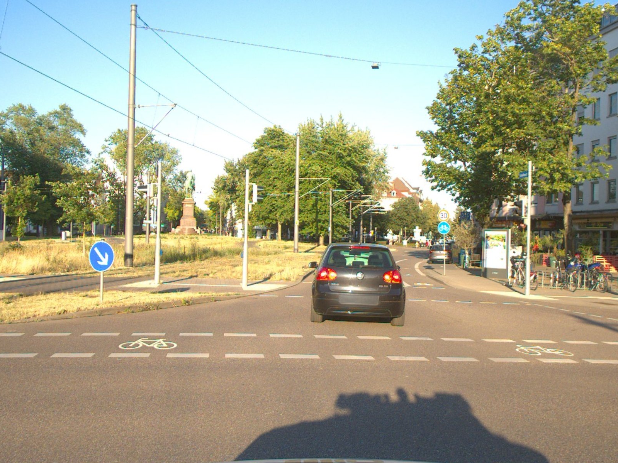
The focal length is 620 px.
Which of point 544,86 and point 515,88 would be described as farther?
point 515,88

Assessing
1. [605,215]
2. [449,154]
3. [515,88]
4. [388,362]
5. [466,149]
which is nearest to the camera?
[388,362]

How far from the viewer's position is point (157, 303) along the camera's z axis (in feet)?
43.0

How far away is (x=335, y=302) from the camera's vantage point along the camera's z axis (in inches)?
419

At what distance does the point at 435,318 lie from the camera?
12.8 m

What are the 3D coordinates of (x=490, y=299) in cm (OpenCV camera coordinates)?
(535, 193, 1845)

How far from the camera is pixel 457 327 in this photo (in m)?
11.4

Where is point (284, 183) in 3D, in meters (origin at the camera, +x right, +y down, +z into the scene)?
(-3.09, -5.78, 78.98)

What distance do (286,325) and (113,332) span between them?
9.32ft

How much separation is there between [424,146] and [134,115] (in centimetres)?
2238

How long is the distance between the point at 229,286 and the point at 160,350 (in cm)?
1106

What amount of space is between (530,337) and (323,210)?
6931 centimetres

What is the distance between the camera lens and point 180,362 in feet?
24.0

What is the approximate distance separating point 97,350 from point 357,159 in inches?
2794

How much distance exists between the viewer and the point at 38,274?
828 inches

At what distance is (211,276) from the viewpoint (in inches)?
891

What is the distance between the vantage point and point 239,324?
10.7 meters

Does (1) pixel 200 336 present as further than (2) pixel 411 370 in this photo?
Yes

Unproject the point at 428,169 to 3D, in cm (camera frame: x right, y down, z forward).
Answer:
(842, -417, 4416)

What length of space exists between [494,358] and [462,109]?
31.2 metres

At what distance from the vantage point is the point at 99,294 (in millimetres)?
15017

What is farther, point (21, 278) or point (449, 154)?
point (449, 154)

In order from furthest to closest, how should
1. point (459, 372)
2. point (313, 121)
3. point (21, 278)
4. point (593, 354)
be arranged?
point (313, 121)
point (21, 278)
point (593, 354)
point (459, 372)
